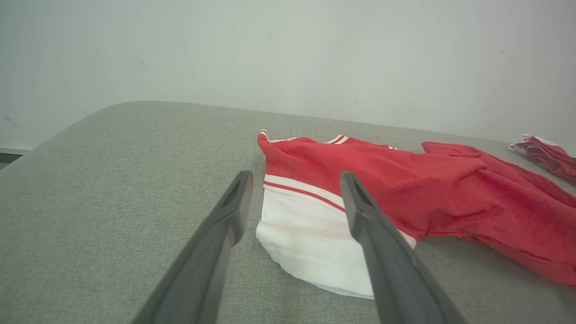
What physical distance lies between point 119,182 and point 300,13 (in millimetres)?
528

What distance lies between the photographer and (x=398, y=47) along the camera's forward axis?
0.568 m

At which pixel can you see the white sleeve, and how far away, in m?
[305,234], 0.197 m

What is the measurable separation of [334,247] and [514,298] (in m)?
0.181

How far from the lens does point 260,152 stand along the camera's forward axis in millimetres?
305

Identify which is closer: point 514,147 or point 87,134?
point 87,134

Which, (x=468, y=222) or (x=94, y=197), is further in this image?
(x=94, y=197)

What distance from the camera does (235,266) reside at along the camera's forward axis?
181 mm

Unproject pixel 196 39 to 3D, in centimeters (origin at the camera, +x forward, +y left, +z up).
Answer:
(53.4, 22.6, 32.4)

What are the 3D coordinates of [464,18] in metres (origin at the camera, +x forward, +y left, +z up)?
(0.537, -0.458, 0.392)

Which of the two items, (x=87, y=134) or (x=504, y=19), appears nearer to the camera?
(x=87, y=134)

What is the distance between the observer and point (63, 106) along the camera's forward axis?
60.0 cm

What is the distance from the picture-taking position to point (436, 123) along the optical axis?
0.691 m

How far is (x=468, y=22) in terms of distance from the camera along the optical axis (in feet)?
1.778

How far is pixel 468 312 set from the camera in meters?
0.176

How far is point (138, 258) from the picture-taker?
175 mm

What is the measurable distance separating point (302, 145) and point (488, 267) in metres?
0.228

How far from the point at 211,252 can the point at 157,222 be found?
16.6 centimetres
